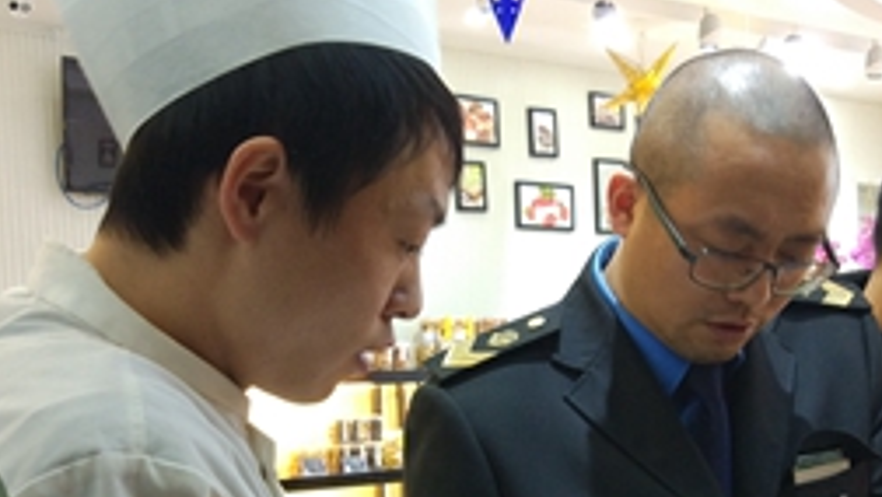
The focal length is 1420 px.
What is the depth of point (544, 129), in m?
5.690
